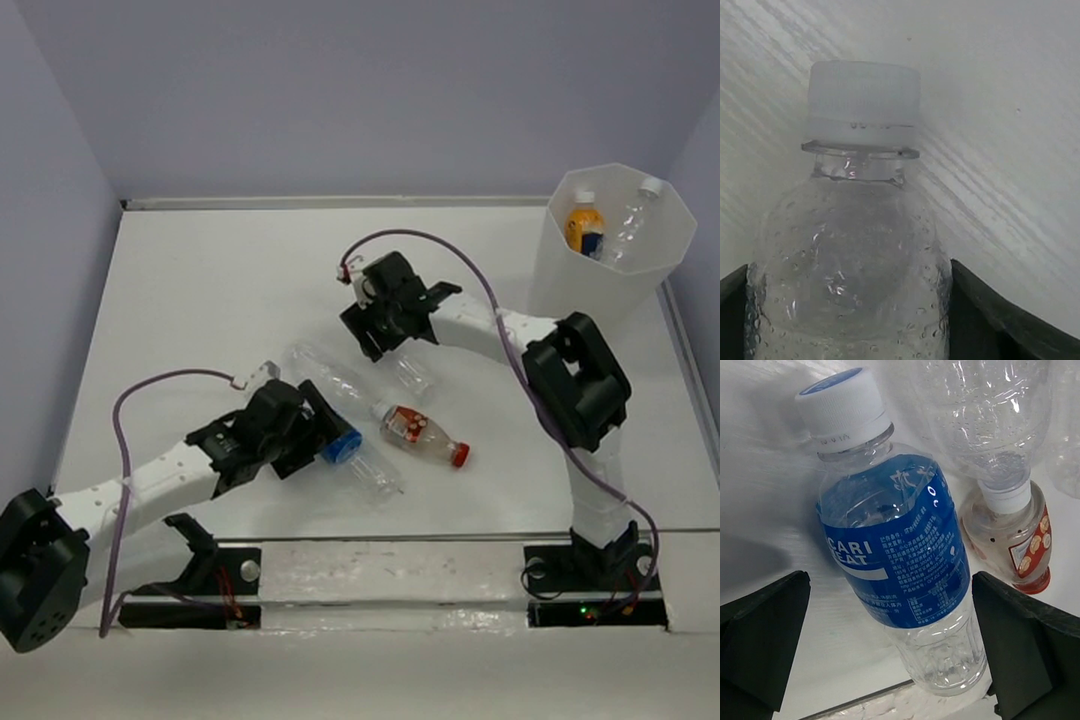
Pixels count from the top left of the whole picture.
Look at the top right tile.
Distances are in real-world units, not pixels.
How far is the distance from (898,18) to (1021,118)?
5.8 cm

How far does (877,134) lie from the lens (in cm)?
12.2

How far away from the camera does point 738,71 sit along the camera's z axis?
0.526 ft

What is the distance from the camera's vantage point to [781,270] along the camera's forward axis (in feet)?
0.38

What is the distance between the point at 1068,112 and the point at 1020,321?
0.10 meters

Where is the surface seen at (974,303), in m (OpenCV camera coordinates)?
(0.017, 0.029, 0.106)

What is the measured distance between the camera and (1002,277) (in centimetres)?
18.3

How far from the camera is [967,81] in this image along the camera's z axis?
16.9 cm

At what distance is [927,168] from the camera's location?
0.17 meters

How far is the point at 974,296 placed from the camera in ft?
0.36

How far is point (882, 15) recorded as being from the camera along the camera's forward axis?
6.40 inches

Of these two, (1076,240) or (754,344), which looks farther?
(1076,240)

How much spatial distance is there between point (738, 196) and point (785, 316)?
2.68 inches

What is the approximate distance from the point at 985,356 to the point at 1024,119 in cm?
10.3

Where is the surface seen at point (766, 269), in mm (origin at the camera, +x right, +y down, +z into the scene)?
(-36, 24, 118)

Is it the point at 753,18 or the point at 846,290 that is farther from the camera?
the point at 753,18

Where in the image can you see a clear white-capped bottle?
(850,314)

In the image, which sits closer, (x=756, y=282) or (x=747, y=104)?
(x=756, y=282)
